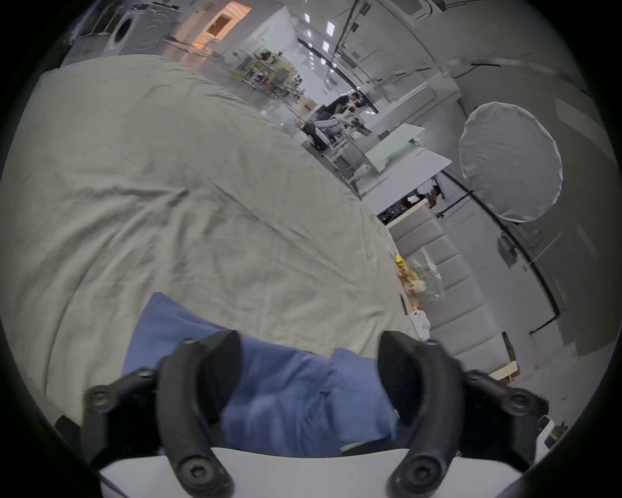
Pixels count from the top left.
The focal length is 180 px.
Quick check: how far is the surface at [375, 130] from the surface at [420, 240]? I need it in m. Just the number.
5.24

The surface at [328, 339] further away than the surface at [230, 117]?
No

is the surface at [400, 197] further away than 6 meters from cam
No

What's the spatial distance between the surface at [400, 197] and the surface at [328, 339]? I need it in m. Just the number.
2.87

Which is at less depth: the surface at [375, 130] or the surface at [328, 129]?
surface at [328, 129]

Tell me if the surface at [420, 240] is nearer to the camera than 0.54 meters.
No

How far from the camera would you say the surface at [435, 165] is? I need it in m. Just the number.
2.32

